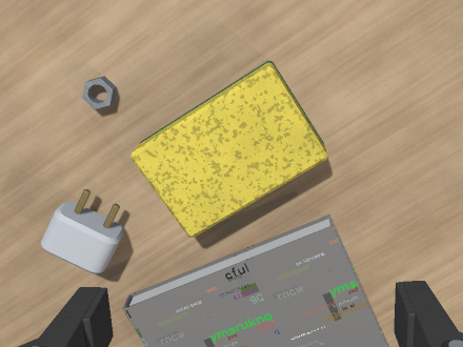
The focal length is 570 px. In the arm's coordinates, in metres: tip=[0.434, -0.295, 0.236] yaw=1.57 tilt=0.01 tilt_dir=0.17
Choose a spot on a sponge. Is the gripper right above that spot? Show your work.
Sponge: at (229, 150)
Where the gripper would land: (262, 154)
Gap right in the image ≈ -0.018 m
Gap up in the image ≈ 0.002 m
Image right, in the arm's axes = (cos(yaw), sin(yaw)) = (cos(1.57), sin(1.57)) = (0.001, 1.000)
Image up, in the arm's axes = (-sin(yaw), cos(yaw)) = (-1.000, 0.001)
Move = gap right · image right + gap up · image up = -0.018 · (0.001, 1.000) + 0.002 · (-1.000, 0.001) = (-0.002, -0.018) m
Goal = tip + move = (0.434, -0.295) + (-0.002, -0.018) = (0.432, -0.313) m
Distance to move = √((-0.002)² + (-0.018)²) = 0.018 m
Lined up (within 0.02 m)? 0.018 < 0.02, so yes
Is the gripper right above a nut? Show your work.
Nut: at (91, 96)
Where the gripper would land: (262, 154)
Gap right in the image ≈ -0.098 m
Gap up in the image ≈ 0.031 m
Image right, in the arm's axes = (cos(yaw), sin(yaw)) = (cos(1.57), sin(1.57)) = (0.001, 1.000)
Image up, in the arm's axes = (-sin(yaw), cos(yaw)) = (-1.000, 0.001)
Move = gap right · image right + gap up · image up = -0.098 · (0.001, 1.000) + 0.031 · (-1.000, 0.001) = (-0.031, -0.098) m
Goal = tip + move = (0.434, -0.295) + (-0.031, -0.098) = (0.403, -0.393) m
Distance to move = √((-0.031)² + (-0.098)²) = 0.103 m
Lined up (within 0.02 m)? 0.103 ≥ 0.02, so no
